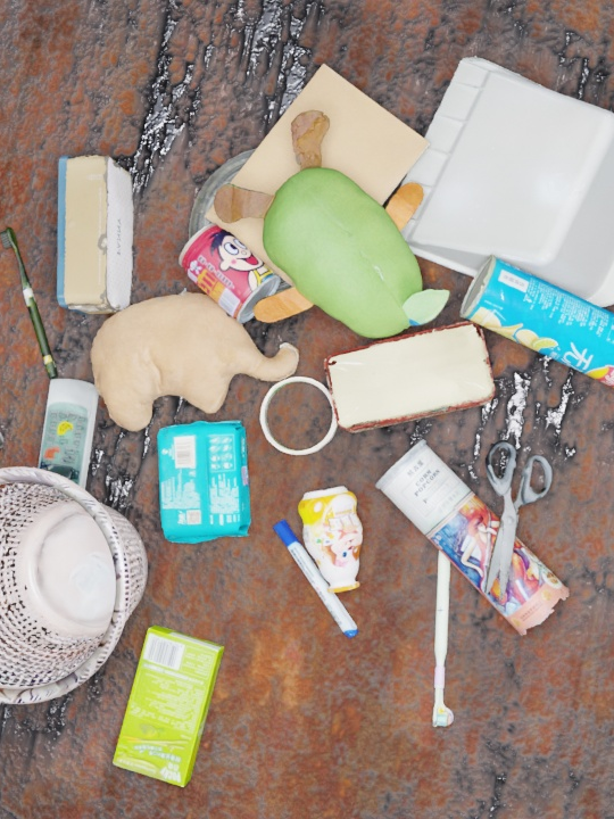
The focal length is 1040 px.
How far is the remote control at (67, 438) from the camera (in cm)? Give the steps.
Edges: (75, 379), (61, 475)
True span across the line of sight ≈ 11.1 cm
Apparent span = √((75 − 61)² + (475 − 379)²) = 97 px
Distance from the camera = focal length × true span ÷ apparent span = 1040 × 11.1 ÷ 97 = 119.0 cm
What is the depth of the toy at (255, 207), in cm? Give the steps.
Edges: (262, 321), (417, 186)
True span across the line of sight ≈ 21.1 cm
Apparent span = √((417 − 262)² + (321 − 186)²) = 206 px
Distance from the camera = focal length × true span ÷ apparent span = 1040 × 21.1 ÷ 206 = 106.5 cm
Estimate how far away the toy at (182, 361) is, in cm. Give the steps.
Edges: (98, 393), (296, 347)
True span across the line of sight ≈ 22.1 cm
Apparent span = √((296 − 98)² + (393 − 347)²) = 203 px
Distance from the camera = focal length × true span ÷ apparent span = 1040 × 22.1 ÷ 203 = 113.2 cm
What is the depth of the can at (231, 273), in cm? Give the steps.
Edges: (191, 237), (259, 301)
True span across the line of sight ≈ 10.0 cm
Apparent span = √((259 − 191)² + (301 − 237)²) = 93 px
Distance from the camera = focal length × true span ÷ apparent span = 1040 × 10.0 ÷ 93 = 111.8 cm
